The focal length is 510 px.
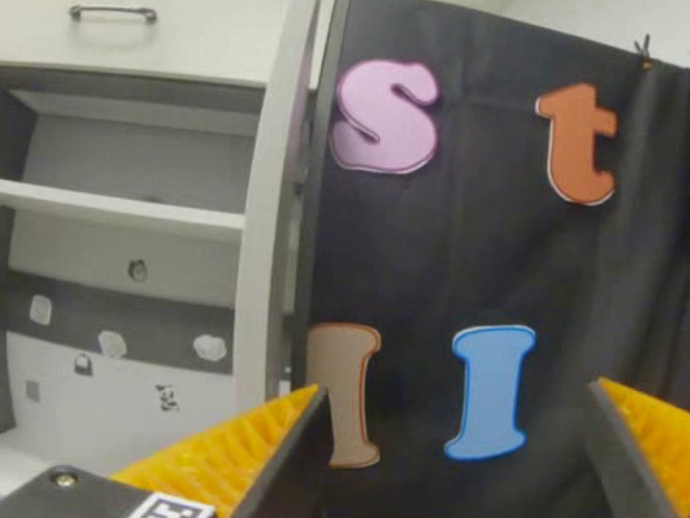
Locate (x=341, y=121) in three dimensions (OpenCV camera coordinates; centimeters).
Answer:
(-0.9, -24.7, 76.3)

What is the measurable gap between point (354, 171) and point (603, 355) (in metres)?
0.589

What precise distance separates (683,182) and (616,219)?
197 millimetres

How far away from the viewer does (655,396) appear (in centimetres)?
81.0

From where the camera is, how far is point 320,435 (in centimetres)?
15.3

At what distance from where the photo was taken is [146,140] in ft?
2.405

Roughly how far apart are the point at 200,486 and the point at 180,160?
0.713m

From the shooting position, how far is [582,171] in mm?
819

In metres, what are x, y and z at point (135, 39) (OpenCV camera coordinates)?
(-0.244, -0.253, 0.458)

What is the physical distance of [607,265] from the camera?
82.0 cm

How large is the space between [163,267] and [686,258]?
0.971 metres

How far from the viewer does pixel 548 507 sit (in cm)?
80.9

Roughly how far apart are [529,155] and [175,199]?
612mm

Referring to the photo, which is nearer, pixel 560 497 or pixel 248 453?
pixel 248 453

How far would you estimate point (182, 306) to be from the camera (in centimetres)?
77.2

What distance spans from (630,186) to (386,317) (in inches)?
21.35

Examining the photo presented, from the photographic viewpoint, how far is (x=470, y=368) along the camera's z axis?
0.816 meters

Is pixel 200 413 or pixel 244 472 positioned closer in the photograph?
pixel 244 472

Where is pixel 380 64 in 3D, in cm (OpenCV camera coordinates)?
(5.2, -37.6, 78.2)

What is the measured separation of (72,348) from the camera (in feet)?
2.452
